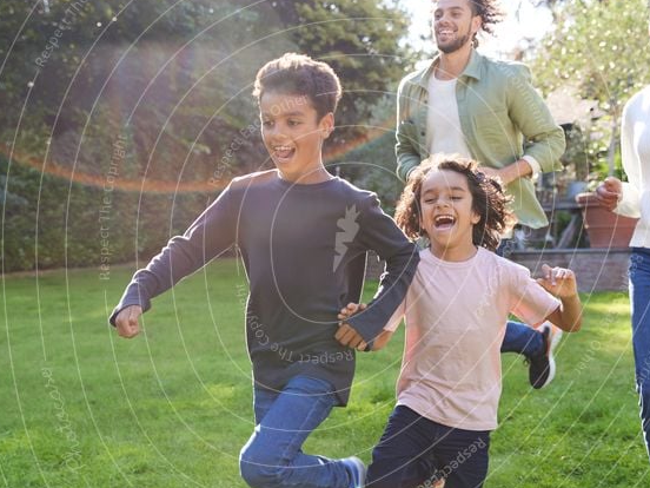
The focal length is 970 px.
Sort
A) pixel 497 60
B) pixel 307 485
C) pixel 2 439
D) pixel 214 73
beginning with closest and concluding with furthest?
pixel 307 485
pixel 497 60
pixel 2 439
pixel 214 73

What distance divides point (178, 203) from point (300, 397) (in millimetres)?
7085

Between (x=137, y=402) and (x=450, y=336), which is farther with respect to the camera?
(x=137, y=402)

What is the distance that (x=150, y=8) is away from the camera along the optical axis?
10.4 m

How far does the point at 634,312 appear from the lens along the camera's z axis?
4050 mm

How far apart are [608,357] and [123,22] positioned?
20.8 ft

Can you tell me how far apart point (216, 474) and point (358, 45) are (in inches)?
179

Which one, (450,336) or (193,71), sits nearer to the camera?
(450,336)

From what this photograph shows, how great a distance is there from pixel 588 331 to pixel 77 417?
4.47 metres

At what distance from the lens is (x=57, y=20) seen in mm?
10078

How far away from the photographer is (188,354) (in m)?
7.85

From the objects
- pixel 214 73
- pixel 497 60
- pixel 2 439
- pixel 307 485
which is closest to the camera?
pixel 307 485

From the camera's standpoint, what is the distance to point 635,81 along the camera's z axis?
1111cm

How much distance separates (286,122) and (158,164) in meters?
6.66

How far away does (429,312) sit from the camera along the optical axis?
384 centimetres

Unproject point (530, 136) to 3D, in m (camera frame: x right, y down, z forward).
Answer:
(1.00, -0.52, 4.72)

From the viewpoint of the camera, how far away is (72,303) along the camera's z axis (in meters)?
10.6

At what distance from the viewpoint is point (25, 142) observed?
11.9 m

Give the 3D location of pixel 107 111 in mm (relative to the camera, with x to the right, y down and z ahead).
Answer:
(-2422, -1476, 10925)

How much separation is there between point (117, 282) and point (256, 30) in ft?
13.8

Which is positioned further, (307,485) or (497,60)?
(497,60)

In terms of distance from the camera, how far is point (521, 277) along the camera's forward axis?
12.8 ft

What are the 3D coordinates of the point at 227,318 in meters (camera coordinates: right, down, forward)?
(-0.97, 0.75, 9.69)
